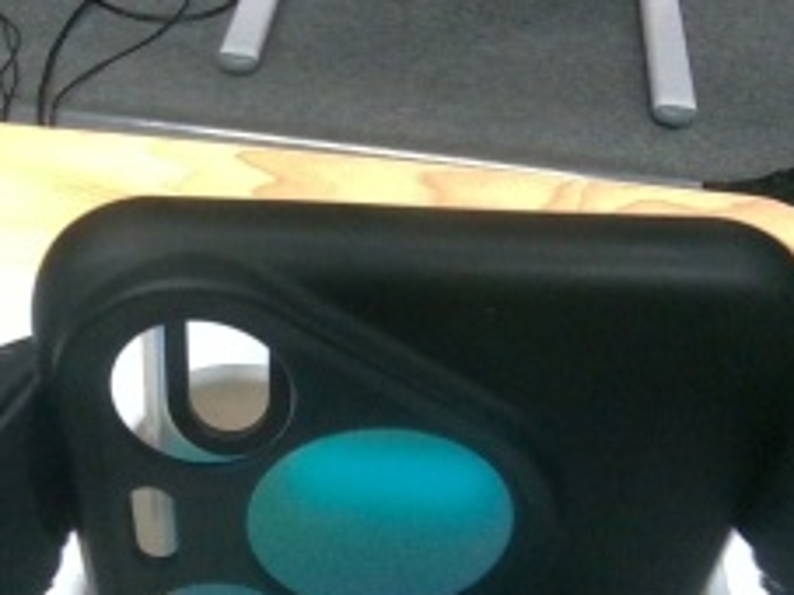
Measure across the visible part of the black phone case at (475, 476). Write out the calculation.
True size ~ 7.5 cm
Edge pixels: (75, 476), (767, 476)
Apparent size = 767 - 75 = 692 px
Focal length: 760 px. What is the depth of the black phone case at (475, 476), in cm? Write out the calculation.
Distance = focal length * true size / apparent size = 760 * 7.5 / 692 = 8.2 cm
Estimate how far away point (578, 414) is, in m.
0.078
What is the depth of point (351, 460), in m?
0.081
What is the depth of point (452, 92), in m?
1.317
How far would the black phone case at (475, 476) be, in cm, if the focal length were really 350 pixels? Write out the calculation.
Distance = focal length * true size / apparent size = 350 * 7.5 / 692 = 3.8 cm
